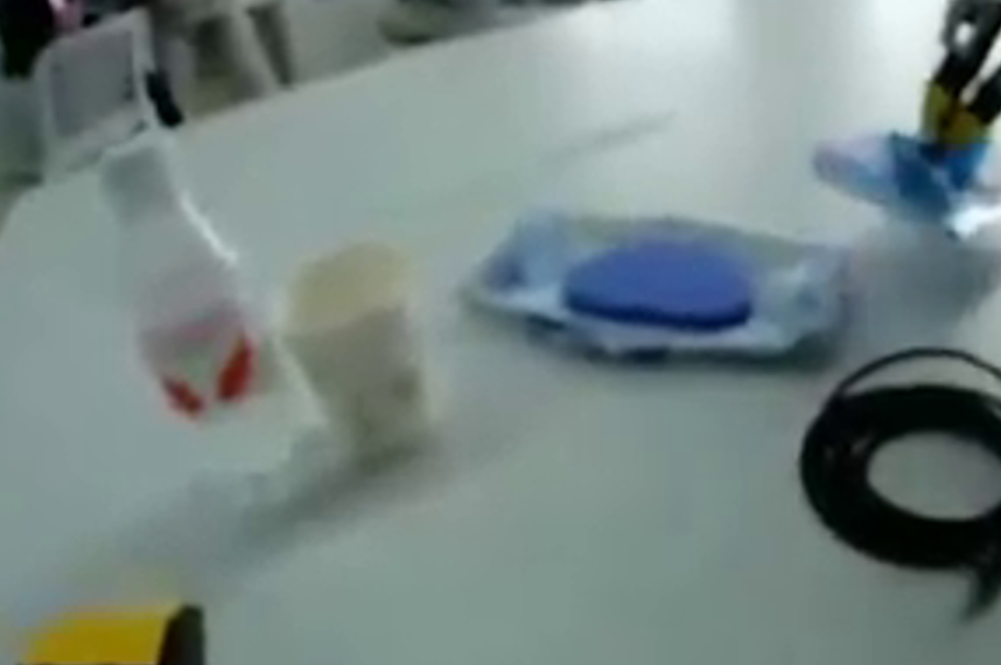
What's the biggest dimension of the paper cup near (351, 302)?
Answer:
Roughly 10.0 centimetres.
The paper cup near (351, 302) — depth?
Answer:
Roughly 31.6 centimetres.
